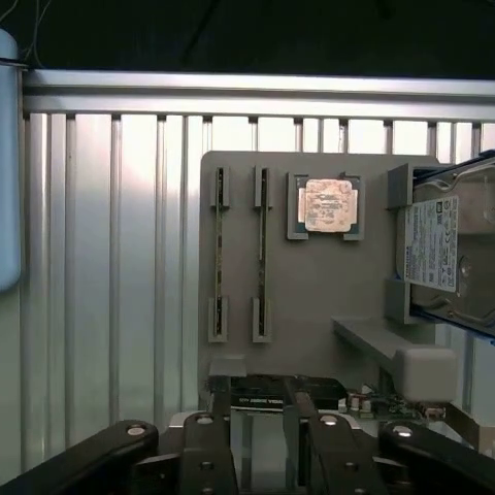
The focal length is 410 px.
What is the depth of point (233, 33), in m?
1.157
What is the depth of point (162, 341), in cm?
35.8
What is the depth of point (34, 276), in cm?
35.5
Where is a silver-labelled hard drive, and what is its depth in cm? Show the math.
Pixel: (474, 252)
Edge pixels: (472, 162), (476, 330)
Size in pixels = sqrt((476 - 472)**2 + (330 - 162)**2) = 168 px
Physical size ~ 10.2 cm
Depth = focal length * physical size / size in pixels = 410 * 10.2 / 168 = 24.9 cm
